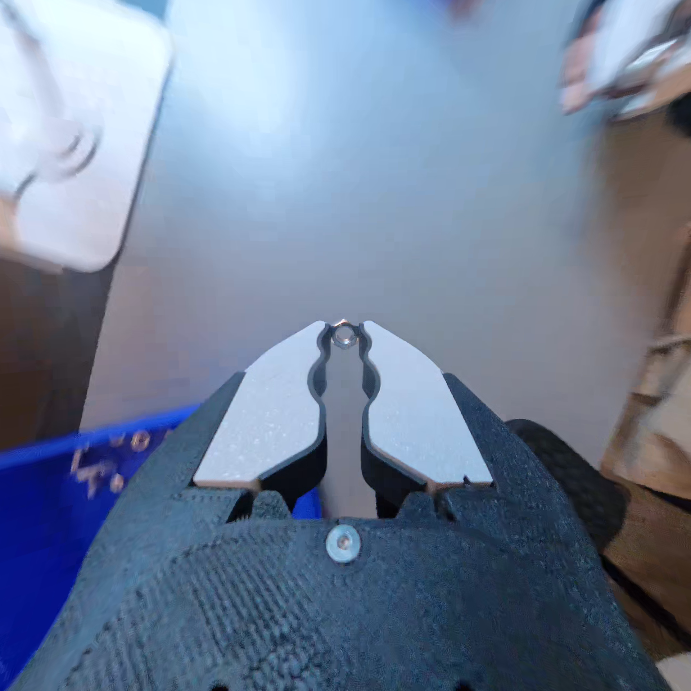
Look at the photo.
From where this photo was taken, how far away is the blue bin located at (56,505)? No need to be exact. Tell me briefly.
The depth of the blue bin located at (56,505) is 31 centimeters.
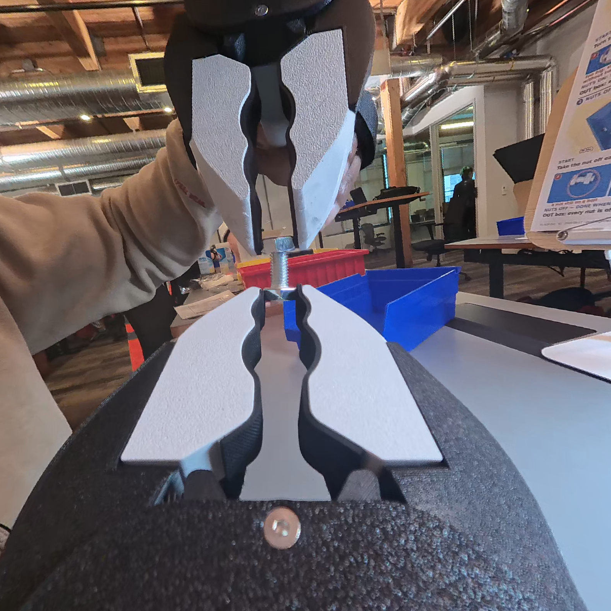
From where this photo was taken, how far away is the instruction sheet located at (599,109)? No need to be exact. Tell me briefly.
The depth of the instruction sheet located at (599,109) is 39 centimeters.
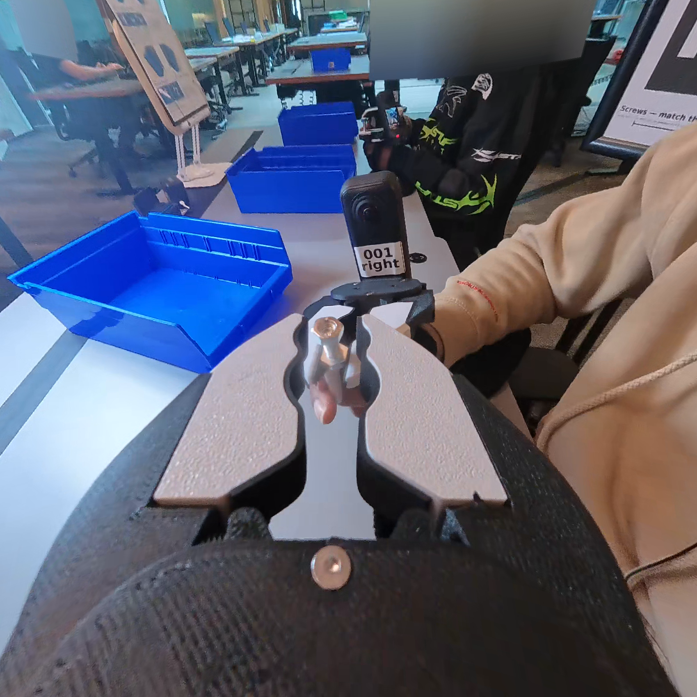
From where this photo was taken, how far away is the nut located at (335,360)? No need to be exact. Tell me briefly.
The depth of the nut located at (335,360) is 17 centimeters.
